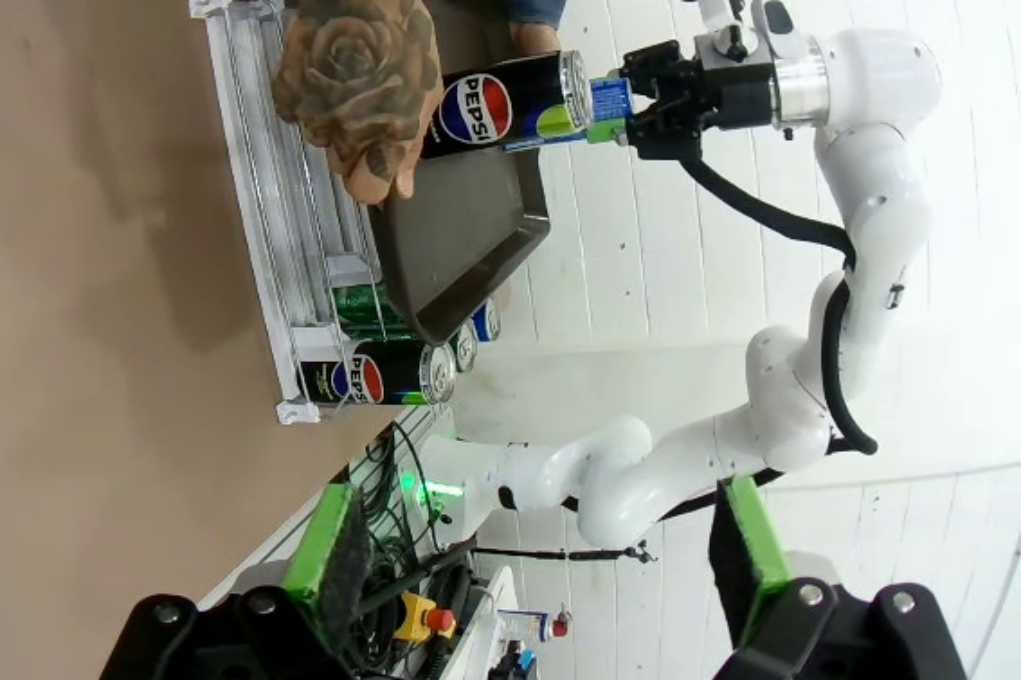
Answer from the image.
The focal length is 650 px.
- How long would the can located at [382, 373] be if I held it up to a ruler? Roughly is fine.
- 14 centimetres end to end.
- Determine the physical width of the can located at [382, 373]. Roughly is fine.
- I'd say 5 centimetres.
